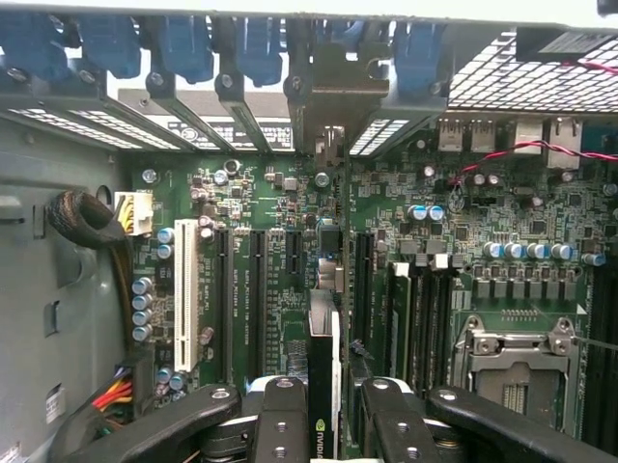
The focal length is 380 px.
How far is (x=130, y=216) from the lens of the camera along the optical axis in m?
0.198

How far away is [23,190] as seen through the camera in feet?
0.479

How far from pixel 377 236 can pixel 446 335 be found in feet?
0.235

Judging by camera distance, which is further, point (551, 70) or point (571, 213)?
point (571, 213)

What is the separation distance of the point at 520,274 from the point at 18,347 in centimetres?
25.3

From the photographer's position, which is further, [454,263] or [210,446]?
[454,263]

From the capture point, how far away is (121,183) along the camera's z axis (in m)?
0.218

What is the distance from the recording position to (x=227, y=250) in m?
0.219

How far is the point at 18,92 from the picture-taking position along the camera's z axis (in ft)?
0.364

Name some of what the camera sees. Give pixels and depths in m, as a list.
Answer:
- gpu (323, 386): 0.121 m
- motherboard (290, 241): 0.218 m

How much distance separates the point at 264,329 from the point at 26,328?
0.116m

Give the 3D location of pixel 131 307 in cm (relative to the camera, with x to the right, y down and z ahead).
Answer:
(-10.4, 4.2, 22.2)

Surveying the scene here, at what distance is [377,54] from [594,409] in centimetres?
25.4

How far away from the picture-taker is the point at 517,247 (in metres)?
0.216

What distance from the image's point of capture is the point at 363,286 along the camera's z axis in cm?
22.2

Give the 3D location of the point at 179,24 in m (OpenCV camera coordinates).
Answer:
(-0.032, -0.052, 0.093)

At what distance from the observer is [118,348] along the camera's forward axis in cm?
22.1
